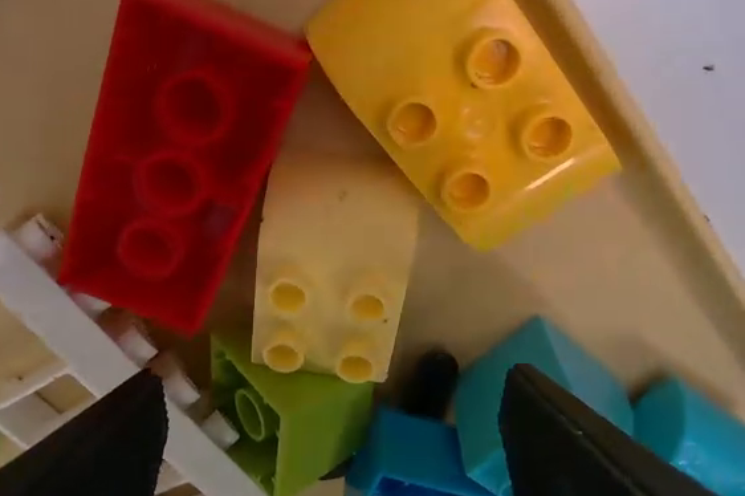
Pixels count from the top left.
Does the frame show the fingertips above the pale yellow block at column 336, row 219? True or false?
False.

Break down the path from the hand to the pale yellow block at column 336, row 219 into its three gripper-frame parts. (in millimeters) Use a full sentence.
Reaching the pale yellow block at column 336, row 219 means the fingers travel 0 millimetres right, 23 millimetres up and 26 millimetres forward.

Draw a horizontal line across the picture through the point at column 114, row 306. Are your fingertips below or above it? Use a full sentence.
The fingertips appear below the point at column 114, row 306 in the picture.

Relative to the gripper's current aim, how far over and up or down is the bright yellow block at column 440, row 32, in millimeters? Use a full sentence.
Relative to where the gripper currently aims, the bright yellow block at column 440, row 32 lies 18 millimetres right and 61 millimetres up.

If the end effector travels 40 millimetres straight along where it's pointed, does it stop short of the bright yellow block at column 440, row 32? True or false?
false

